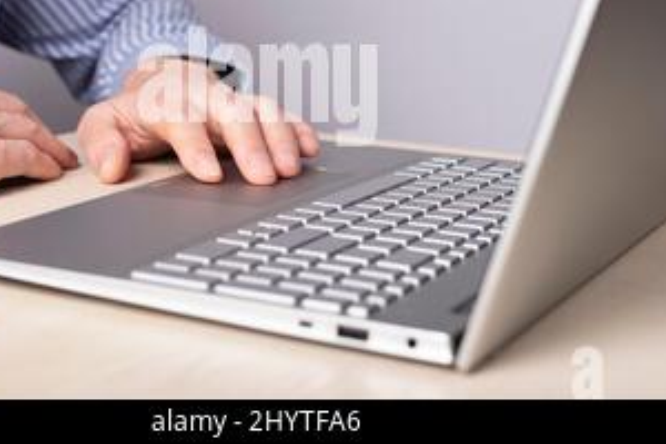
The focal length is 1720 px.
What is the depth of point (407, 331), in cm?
84.3
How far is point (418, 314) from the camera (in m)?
0.858
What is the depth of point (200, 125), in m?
1.231
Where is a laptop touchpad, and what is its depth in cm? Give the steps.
Position in the image: (247, 189)
Endpoints: (147, 192), (349, 180)
Apparent span = √((349 − 147)² + (192 − 180)²) = 202 px
Actual span ≈ 13.5 cm
Distance = focal length × actual span ÷ apparent span = 1720 × 13.5 ÷ 202 = 115.0 cm
